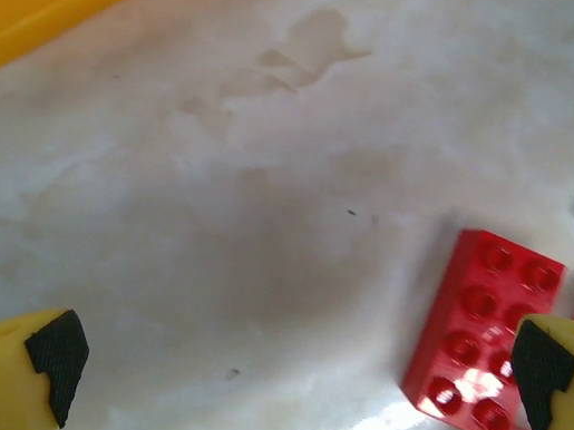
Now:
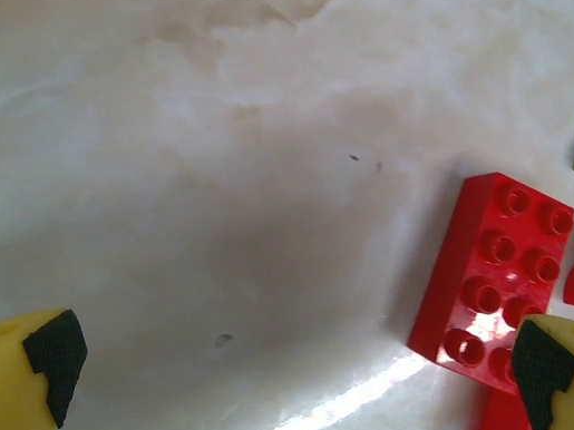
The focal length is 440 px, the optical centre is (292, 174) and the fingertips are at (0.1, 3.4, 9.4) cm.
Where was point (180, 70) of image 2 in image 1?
[196, 139]
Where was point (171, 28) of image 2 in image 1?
[188, 102]
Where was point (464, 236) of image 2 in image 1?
[451, 290]
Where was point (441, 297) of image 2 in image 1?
[428, 347]
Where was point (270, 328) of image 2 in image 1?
[274, 365]
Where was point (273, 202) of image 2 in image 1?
[276, 253]
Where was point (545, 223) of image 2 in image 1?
[529, 281]
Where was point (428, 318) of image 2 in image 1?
[418, 364]
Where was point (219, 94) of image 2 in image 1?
[229, 158]
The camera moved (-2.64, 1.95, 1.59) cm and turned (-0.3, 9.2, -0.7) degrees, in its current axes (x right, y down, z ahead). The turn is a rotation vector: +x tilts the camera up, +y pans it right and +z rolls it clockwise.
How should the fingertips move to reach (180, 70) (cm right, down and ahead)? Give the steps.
Match in image 1: (196, 139)
Lens distortion: small
Corrected for the turn = (196, 139) rotated by (0.3, -9.2, 0.7) degrees = (119, 133)
Parallax in y = 133 - 70 = 63 px
Pixels from centre = 133 - 174 = -41 px
Depth = (focal length * move down - pixels from centre * move ahead) / parallax = (440 * 1.95 - (-41) * 1.59) / 63 = (858 - (-65.19)) / 63 = 923.19 / 63 = 14.7 cm
Right of the camera = (x - centre x) * depth / focal length = (180 - 292) * 14.7 / 440 = -3.7 cm
Down from the camera = (y - centre y) * depth / focal length = (70 - 174) * 14.7 / 440 = -3.5 cm
Offset = (right, down, depth) - fingertips = (-3.7, -3.5, 14.7) - (0.1, 3.4, 9.4) = (-3.8, -6.9, 5.3) cm
Between the fingers? no
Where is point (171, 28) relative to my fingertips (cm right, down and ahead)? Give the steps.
Match in image 1: (188, 102)
Lens distortion: small
Corrected for the turn = (188, 102) rotated by (0.3, -9.2, 0.7) degrees = (111, 94)
Parallax in y = 94 - 28 = 66 px
Pixels from centre = 94 - 174 = -80 px
Depth = (focal length * move down - pixels from centre * move ahead) / parallax = (440 * 1.95 - (-80) * 1.59) / 66 = (858 - (-127.2)) / 66 = 985.2 / 66 = 14.9 cm
Right of the camera = (x - centre x) * depth / focal length = (171 - 292) * 14.9 / 440 = -4.1 cm
Down from the camera = (y - centre y) * depth / focal length = (28 - 174) * 14.9 / 440 = -4.9 cm
Offset = (right, down, depth) - fingertips = (-4.1, -4.9, 14.9) - (0.1, 3.4, 9.4) = (-4.2, -8.3, 5.5) cm
Between the fingers? no
